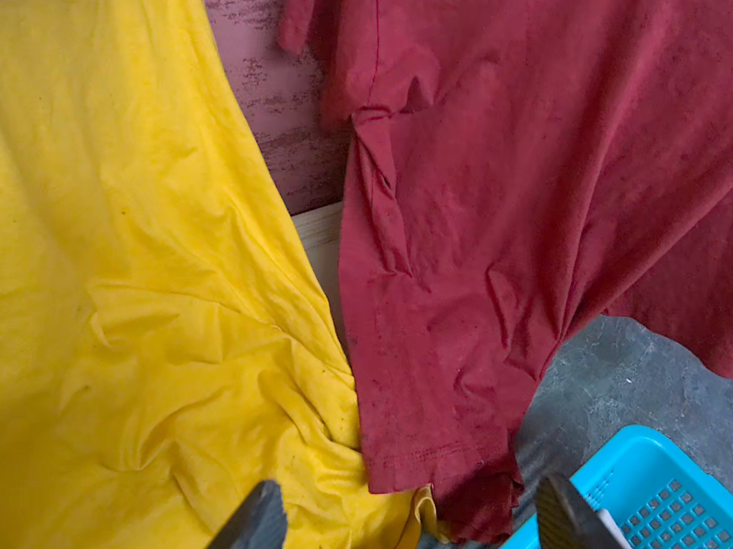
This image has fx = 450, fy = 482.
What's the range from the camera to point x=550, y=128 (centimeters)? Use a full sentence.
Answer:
Looking through the camera, point x=550, y=128 is about 38.4 cm away.
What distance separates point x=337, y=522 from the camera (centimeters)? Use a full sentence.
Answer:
The camera depth at point x=337, y=522 is 38.6 cm.
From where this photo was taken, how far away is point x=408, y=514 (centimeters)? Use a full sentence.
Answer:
Seen from the camera, point x=408, y=514 lies at a depth of 39.1 cm.
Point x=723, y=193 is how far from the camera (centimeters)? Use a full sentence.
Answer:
Relative to the camera, point x=723, y=193 sits at a depth of 32.9 cm.
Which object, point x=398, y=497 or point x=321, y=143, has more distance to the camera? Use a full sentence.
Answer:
Of the two, point x=398, y=497 and point x=321, y=143, the farther is point x=321, y=143.
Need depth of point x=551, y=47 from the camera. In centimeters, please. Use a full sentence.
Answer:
Measured from the camera, point x=551, y=47 is 35.0 cm away.
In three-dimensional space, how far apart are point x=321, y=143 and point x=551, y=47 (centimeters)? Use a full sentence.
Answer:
A straight line from point x=321, y=143 to point x=551, y=47 would be 32.8 cm long.
